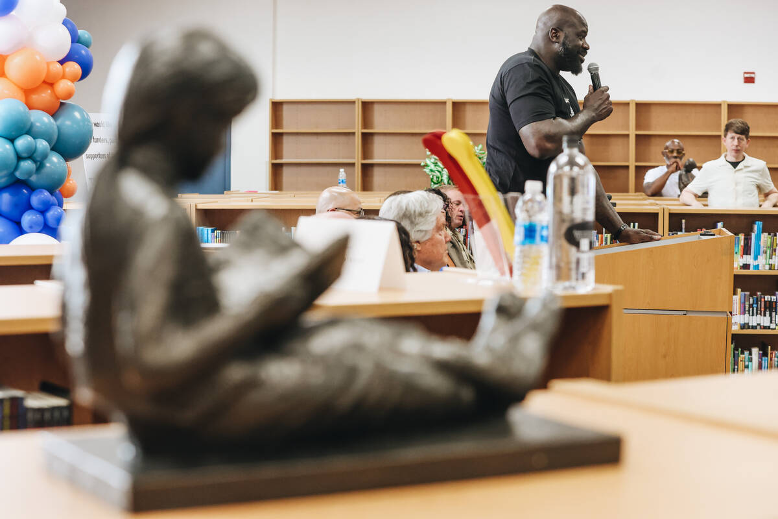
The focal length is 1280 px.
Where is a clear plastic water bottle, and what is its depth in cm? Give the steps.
Location: (571, 218)
Edges: (571, 135), (571, 289)
Span in the image = 289 - 135 = 154 px
True span ≈ 35.3 cm
Depth = focal length × true span / span in the image = 1280 × 35.3 / 154 = 293.4 cm
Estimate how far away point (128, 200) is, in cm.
186.3
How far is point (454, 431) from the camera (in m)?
1.956
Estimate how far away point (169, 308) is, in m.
1.834
